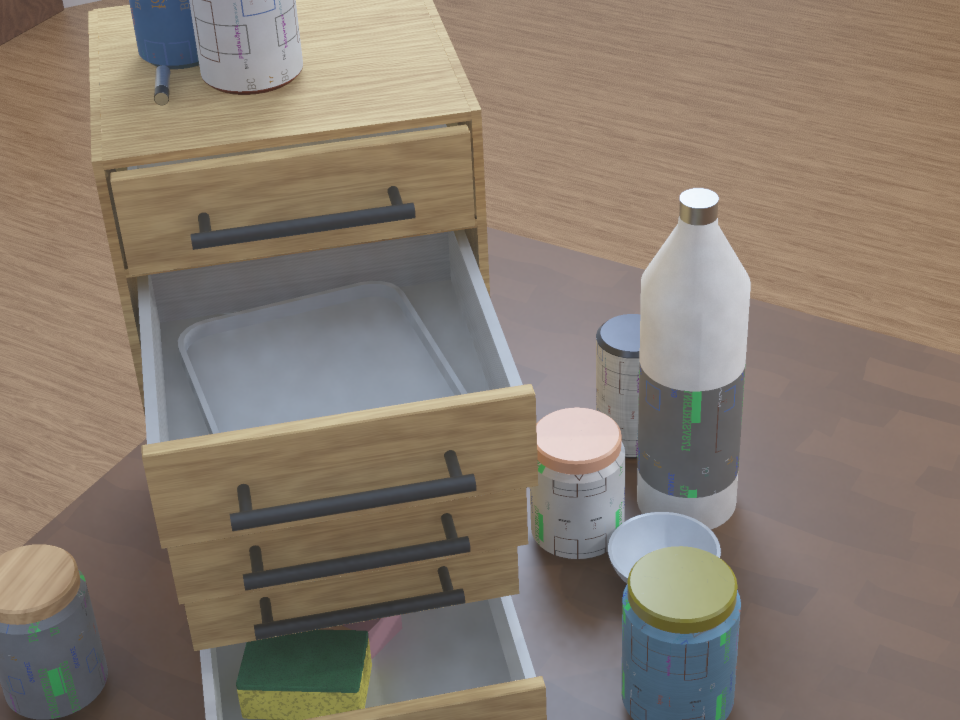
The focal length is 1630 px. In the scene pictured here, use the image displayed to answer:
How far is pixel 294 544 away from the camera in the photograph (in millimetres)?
1102

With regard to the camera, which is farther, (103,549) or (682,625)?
(103,549)

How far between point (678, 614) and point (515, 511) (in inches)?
5.72

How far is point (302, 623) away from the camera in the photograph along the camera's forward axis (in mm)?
1156

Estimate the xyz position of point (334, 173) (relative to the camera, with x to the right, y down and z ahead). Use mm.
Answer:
(-100, -128, 1116)

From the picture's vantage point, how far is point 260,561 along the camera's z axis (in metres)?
1.084

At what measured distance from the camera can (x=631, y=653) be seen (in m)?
1.205

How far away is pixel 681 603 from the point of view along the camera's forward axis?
3.845ft

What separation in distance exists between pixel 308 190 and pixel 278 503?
0.744ft

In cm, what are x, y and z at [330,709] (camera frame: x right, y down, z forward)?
(-11.4, 26.6, 123.8)

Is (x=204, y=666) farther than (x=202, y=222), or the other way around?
(x=204, y=666)

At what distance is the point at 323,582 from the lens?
1183 mm

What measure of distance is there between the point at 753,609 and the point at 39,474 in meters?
1.758

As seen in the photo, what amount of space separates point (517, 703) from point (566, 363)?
1.698 ft

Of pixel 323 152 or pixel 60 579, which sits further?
pixel 60 579

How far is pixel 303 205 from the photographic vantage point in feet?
3.693

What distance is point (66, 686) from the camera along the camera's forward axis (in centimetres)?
125.4
